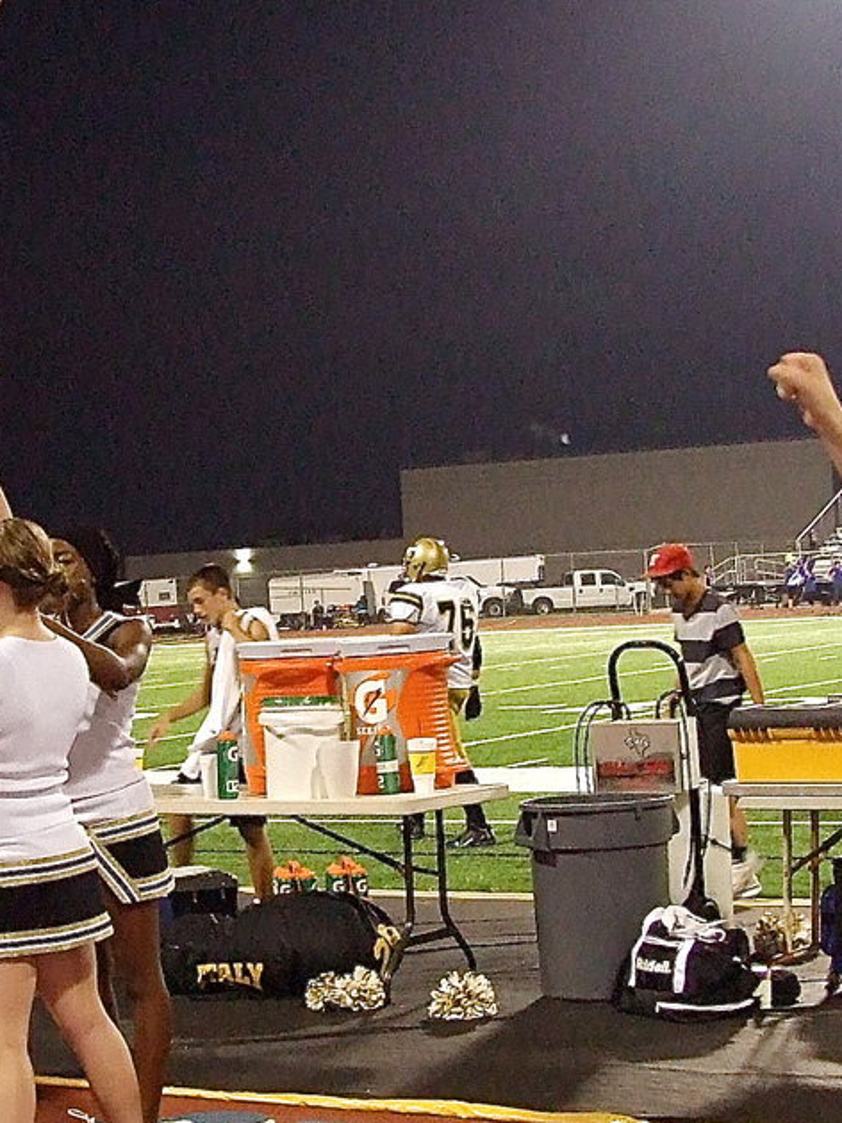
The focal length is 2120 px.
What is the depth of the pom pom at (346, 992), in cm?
882.0
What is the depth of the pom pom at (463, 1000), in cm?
853.1
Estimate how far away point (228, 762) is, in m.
9.03
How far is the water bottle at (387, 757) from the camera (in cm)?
866.4
